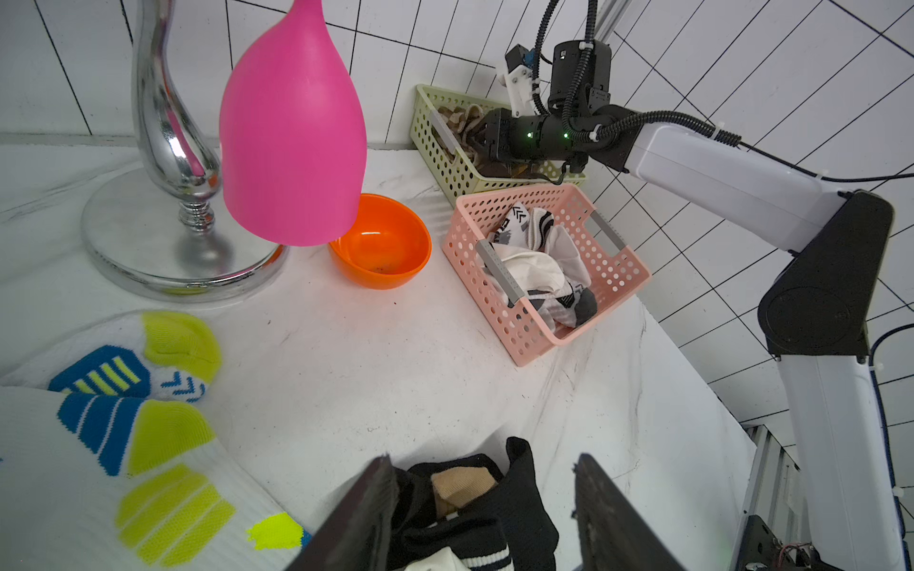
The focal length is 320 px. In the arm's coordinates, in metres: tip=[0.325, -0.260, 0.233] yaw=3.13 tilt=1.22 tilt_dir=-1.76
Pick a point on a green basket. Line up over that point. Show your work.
Green basket: at (455, 173)
Going straight down, the gripper lands at: (345, 535)
Gap right in the picture ~ 0.048 m
Gap up in the picture ~ 0.419 m
Picture right, in the arm's axes = (cos(yaw), sin(yaw)) = (cos(3.13), sin(3.13)) = (-1.000, 0.012)
Picture up, in the arm's axes = (-sin(yaw), cos(yaw)) = (-0.012, -1.000)
Move = gap right * picture right + gap up * picture up = 0.048 * (-1.000, 0.012) + 0.419 * (-0.012, -1.000) = (-0.053, -0.418) m
New position = tip + move = (0.325, -0.260) + (-0.053, -0.418) = (0.272, -0.678) m
Distance to move = sqrt((-0.053)**2 + (-0.418)**2) = 0.421 m
Already lined up (within 0.02 m)? 0.421 >= 0.02, so no
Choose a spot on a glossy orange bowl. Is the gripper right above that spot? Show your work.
Glossy orange bowl: at (382, 252)
Going straight down, the gripper lands at: (345, 535)
Gap right in the picture ~ -0.024 m (as if seen from straight overhead; perspective puts the point's pixel right of the landing spot)
Gap up in the picture ~ 0.254 m
Picture right, in the arm's axes = (cos(yaw), sin(yaw)) = (cos(3.13), sin(3.13)) = (-1.000, 0.012)
Picture up, in the arm's axes = (-sin(yaw), cos(yaw)) = (-0.012, -1.000)
Move = gap right * picture right + gap up * picture up = -0.024 * (-1.000, 0.012) + 0.254 * (-0.012, -1.000) = (0.021, -0.254) m
New position = tip + move = (0.325, -0.260) + (0.021, -0.254) = (0.346, -0.514) m
Distance to move = sqrt(0.021**2 + (-0.254)**2) = 0.255 m
Lined up (within 0.02 m)? 0.255 >= 0.02, so no
